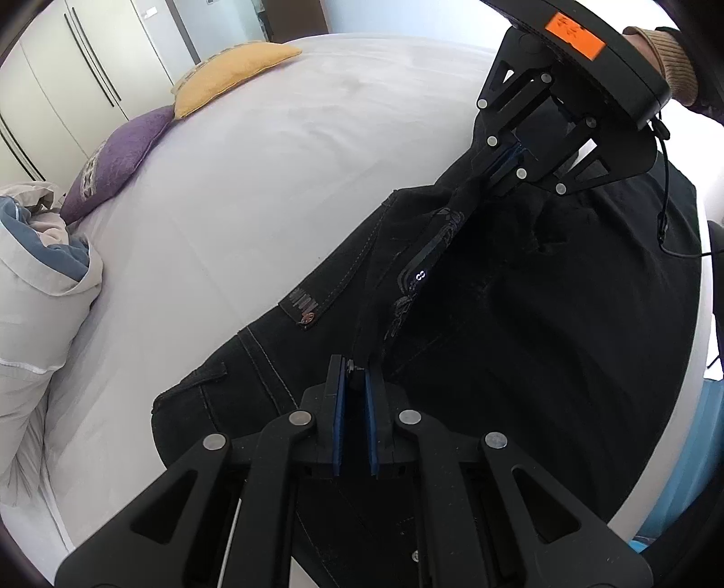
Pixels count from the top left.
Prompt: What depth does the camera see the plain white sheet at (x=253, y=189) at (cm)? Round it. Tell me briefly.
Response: Looking through the camera, the plain white sheet at (x=253, y=189) is about 29 centimeters away.

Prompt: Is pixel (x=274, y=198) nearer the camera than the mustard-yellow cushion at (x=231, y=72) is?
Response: yes

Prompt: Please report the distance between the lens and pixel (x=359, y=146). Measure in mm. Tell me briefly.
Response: In this image, the depth of pixel (x=359, y=146) is roughly 295 millimeters.

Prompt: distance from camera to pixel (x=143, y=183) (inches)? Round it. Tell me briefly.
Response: Relative to the camera, pixel (x=143, y=183) sits at a depth of 15 inches.

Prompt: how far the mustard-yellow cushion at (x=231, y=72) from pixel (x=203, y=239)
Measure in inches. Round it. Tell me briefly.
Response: distance from the mustard-yellow cushion at (x=231, y=72) to pixel (x=203, y=239) is roughly 25 inches

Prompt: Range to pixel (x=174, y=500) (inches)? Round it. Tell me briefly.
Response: Pixel (x=174, y=500) has a depth from the camera of 2 inches.

